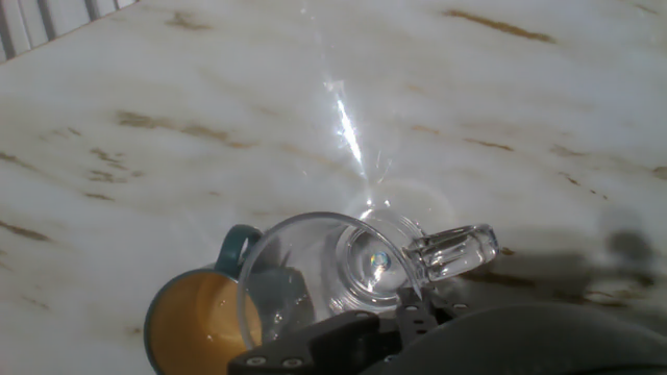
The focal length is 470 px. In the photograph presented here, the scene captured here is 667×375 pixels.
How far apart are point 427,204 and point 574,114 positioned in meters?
0.14

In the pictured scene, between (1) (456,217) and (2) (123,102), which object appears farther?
(2) (123,102)

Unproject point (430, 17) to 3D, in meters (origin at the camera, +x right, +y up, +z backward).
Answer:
(0.076, 0.144, -0.395)

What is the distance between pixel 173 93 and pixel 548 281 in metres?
0.36

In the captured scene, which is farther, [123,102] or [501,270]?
[123,102]

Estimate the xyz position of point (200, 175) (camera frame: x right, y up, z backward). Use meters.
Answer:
(-0.124, 0.013, -0.418)

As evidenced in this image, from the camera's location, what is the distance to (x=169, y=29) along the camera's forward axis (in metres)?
0.42

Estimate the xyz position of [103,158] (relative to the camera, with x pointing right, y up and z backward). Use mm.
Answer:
(-214, 28, -429)

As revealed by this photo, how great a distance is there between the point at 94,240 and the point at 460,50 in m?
0.36

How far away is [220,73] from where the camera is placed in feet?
1.37

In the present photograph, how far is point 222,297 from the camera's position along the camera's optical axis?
41.0 cm

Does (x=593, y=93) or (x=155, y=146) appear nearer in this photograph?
(x=593, y=93)

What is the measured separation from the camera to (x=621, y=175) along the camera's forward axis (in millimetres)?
376

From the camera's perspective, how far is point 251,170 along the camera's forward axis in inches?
16.24

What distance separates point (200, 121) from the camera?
41.8 centimetres

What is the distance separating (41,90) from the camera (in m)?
0.44

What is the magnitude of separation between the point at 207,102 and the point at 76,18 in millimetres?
152

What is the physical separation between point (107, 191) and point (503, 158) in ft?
1.14

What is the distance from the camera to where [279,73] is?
410 millimetres

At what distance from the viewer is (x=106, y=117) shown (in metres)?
0.43

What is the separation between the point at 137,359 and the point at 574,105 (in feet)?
1.42
